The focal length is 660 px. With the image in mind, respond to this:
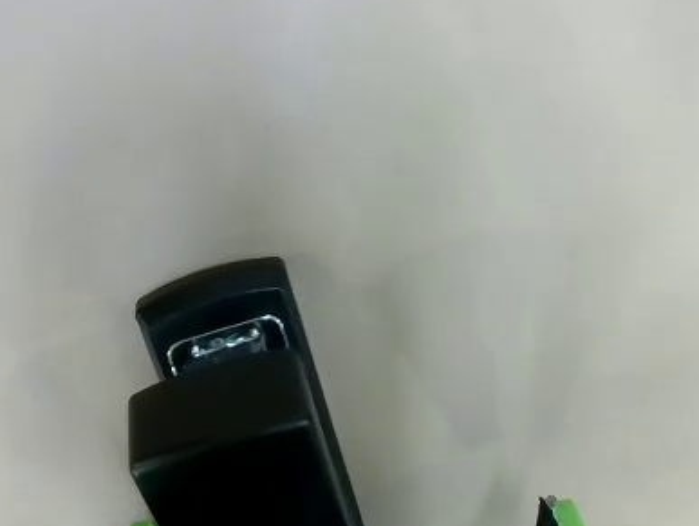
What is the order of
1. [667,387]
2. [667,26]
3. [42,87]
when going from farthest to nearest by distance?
1. [667,387]
2. [667,26]
3. [42,87]

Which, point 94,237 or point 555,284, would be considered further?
point 555,284

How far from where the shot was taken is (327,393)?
146 millimetres

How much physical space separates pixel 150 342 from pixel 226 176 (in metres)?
0.038

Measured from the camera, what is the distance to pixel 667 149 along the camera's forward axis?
14.9 centimetres

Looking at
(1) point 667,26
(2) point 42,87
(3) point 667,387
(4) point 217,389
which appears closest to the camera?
(4) point 217,389

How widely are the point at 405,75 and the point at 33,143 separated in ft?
0.260

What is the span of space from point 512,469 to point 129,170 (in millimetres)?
117

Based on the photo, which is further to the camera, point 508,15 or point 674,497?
point 674,497

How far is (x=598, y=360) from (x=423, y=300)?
5.1 centimetres

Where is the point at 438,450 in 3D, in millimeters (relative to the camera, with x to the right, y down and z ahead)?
(22, 45, 154)

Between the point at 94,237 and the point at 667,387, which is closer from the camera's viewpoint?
the point at 94,237

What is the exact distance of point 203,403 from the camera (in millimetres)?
92

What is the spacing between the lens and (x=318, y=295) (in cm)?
14.1

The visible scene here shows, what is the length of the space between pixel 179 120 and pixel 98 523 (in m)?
0.097

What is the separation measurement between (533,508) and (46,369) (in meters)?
0.129

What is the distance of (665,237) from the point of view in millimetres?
154

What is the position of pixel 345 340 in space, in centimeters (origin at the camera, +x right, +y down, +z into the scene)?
(-0.1, 1.7, 14.5)

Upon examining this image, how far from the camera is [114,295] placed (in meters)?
0.134

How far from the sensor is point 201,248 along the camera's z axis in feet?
0.443

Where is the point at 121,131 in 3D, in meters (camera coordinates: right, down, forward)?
(-0.046, -0.028, 0.127)

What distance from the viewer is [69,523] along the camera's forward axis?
0.465 feet

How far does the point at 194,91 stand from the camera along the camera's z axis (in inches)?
5.06
